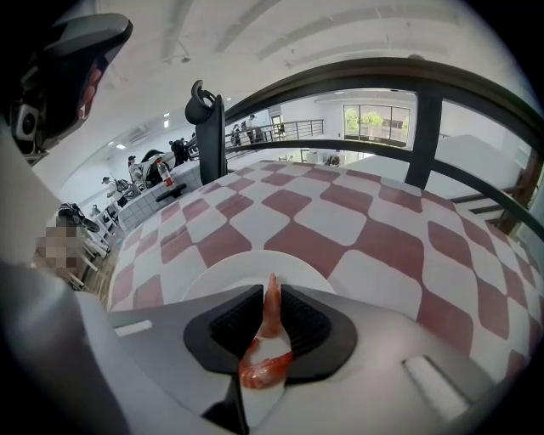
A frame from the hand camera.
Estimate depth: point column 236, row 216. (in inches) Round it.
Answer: I'd say 9 in.
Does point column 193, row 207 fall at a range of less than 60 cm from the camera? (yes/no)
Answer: yes
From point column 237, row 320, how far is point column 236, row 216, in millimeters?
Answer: Close to 175 mm.
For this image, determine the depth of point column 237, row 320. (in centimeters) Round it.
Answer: Maybe 7 cm.
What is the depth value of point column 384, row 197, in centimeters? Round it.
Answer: Roughly 18 cm.
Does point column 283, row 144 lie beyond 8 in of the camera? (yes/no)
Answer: yes
